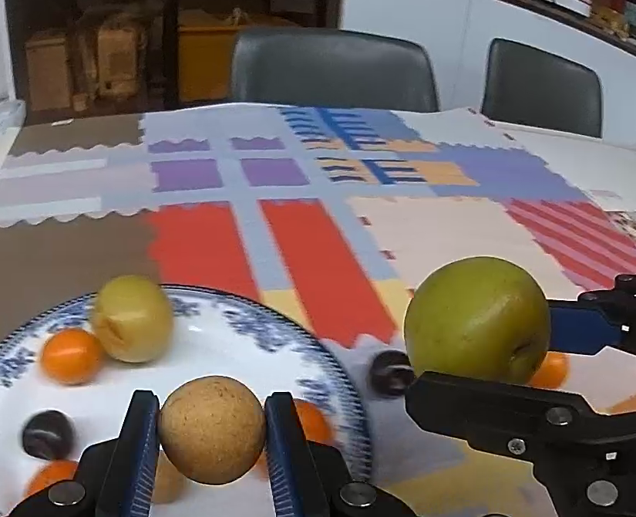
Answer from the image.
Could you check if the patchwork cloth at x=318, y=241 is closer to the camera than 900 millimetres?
Yes
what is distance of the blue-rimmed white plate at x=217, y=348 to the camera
273 millimetres
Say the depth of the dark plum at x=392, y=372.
259 millimetres
